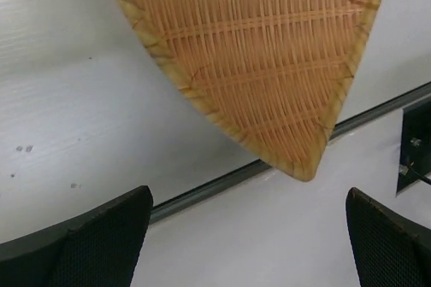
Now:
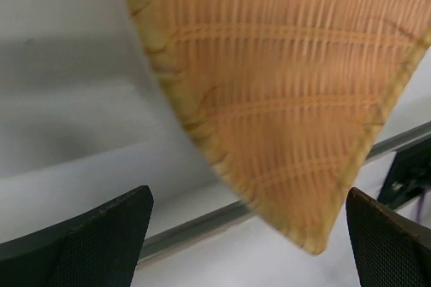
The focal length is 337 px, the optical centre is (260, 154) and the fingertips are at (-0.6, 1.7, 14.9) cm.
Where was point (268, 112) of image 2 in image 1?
[251, 81]
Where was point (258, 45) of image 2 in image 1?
[232, 35]
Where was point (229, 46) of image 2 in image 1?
[209, 39]
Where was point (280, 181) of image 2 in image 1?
[269, 130]
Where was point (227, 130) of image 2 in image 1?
[218, 94]
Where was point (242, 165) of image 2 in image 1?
[234, 118]
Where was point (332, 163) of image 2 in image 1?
[314, 114]
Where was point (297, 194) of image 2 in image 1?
[285, 138]
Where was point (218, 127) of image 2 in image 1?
[210, 93]
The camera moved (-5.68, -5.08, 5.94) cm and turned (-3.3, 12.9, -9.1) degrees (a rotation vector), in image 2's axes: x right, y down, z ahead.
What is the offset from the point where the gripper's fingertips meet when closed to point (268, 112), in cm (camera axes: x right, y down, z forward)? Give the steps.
In image 1: (251, 81)
Lens distortion: small
Without the rotation = (251, 81) rotated by (3.3, -12.9, 9.1) degrees = (187, 51)
Disparity in x = 187 - 268 = -81 px
Pixels from centre = 187 - 260 = -73 px
Depth = (focal length × move right - pixels from centre × move ahead) / disparity = (337 × (-5.68) - (-73) × 5.94) / (-81) = (-1914.16 - (-433.62)) / (-81) = -1480.54 / (-81) = 18.3 cm
Right of the camera = (x - centre x) × depth / focal length = (268 - 260) × 18.3 / 337 = 0.4 cm
Down from the camera = (y - centre y) × depth / focal length = (112 - 154) × 18.3 / 337 = -2.3 cm
Offset = (right, down, depth) - fingertips = (0.4, -2.3, 18.3) - (-0.6, 1.7, 14.9) = (1.0, -4.0, 3.4) cm
Is that point where the fingertips would close? no
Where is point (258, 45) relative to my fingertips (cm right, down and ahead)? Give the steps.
In image 1: (232, 35)
Lens distortion: small
Without the rotation = (232, 35) rotated by (3.3, -12.9, 9.1) degrees = (174, -2)
Disparity in x = 174 - 258 = -84 px
Pixels from centre = 174 - 260 = -86 px
Depth = (focal length × move right - pixels from centre × move ahead) / disparity = (337 × (-5.68) - (-86) × 5.94) / (-84) = (-1914.16 - (-510.84)) / (-84) = -1403.32 / (-84) = 16.7 cm
Right of the camera = (x - centre x) × depth / focal length = (258 - 260) × 16.7 / 337 = -0.1 cm
Down from the camera = (y - centre y) × depth / focal length = (45 - 154) × 16.7 / 337 = -5.4 cm
Offset = (right, down, depth) - fingertips = (-0.1, -5.4, 16.7) - (-0.6, 1.7, 14.9) = (0.5, -7.1, 1.8) cm
Is that point where the fingertips would close? no
